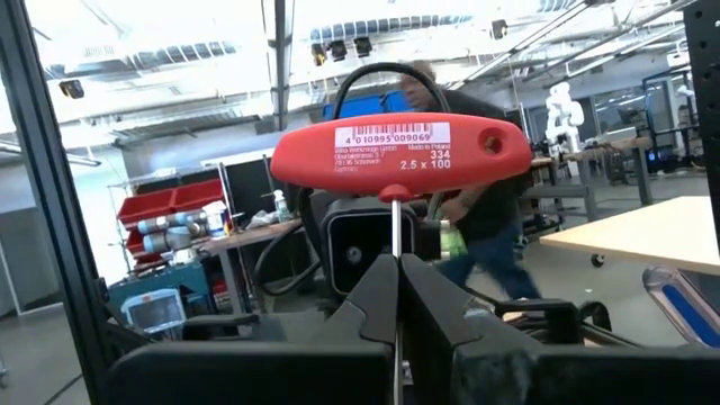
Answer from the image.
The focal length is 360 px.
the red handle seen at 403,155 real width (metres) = 0.026
